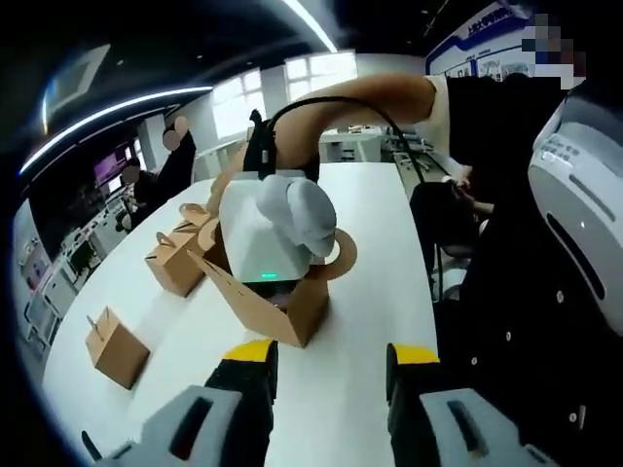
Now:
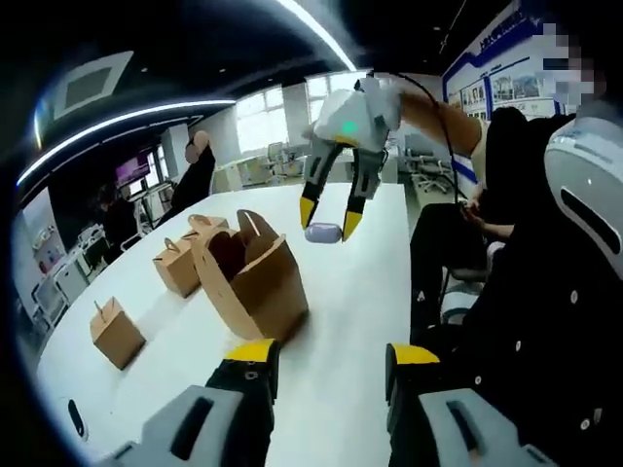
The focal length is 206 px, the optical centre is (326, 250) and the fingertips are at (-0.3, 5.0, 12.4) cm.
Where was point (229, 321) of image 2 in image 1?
[247, 319]
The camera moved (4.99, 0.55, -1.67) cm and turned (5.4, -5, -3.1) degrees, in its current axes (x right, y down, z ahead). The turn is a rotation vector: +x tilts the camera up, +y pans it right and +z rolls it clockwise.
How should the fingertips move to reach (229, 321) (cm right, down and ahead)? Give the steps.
In image 1: (247, 319)
Lens distortion: too large to triangulate
Depth by eye ≈ 24.5 cm
Right of the camera ≈ -13.2 cm
Down from the camera ≈ 9.6 cm
Offset = (right, down, depth) − fingertips = (-13.2, 9.6, 24.5) − (-0.3, 5.0, 12.4) = (-12.9, 4.6, 12.1) cm
If I closed now, would that point be between the fingertips? no
